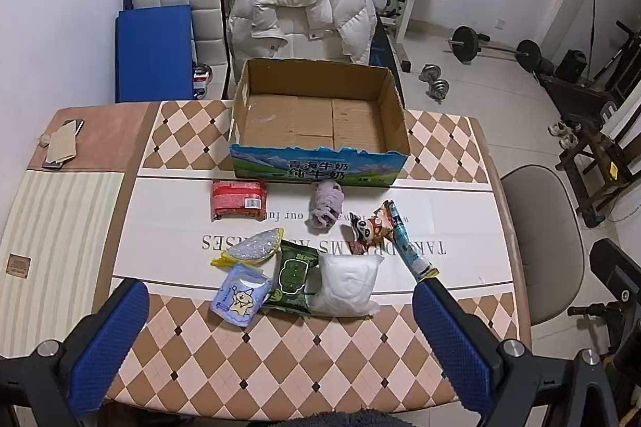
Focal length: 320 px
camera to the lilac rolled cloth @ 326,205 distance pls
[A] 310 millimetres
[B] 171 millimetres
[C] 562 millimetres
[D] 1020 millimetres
C
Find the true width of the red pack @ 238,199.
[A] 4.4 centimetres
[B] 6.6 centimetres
B
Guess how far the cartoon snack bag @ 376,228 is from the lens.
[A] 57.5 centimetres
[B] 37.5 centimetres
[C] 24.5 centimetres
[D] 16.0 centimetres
A
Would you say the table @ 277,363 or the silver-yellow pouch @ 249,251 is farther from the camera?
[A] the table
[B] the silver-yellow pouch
B
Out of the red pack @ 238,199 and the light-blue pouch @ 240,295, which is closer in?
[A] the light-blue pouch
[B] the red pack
A
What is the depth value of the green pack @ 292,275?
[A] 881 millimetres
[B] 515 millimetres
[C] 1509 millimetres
B
